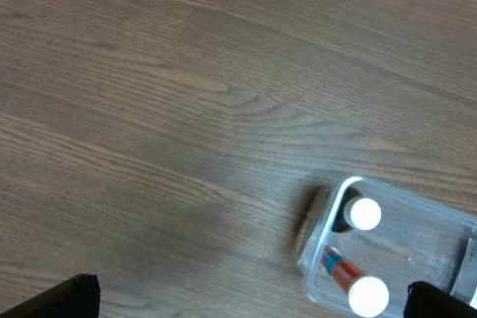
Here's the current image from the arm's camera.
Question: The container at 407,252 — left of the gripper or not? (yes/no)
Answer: no

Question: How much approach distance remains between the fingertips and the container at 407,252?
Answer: 264 mm

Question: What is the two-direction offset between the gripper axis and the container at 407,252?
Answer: right by 203 mm; down by 198 mm

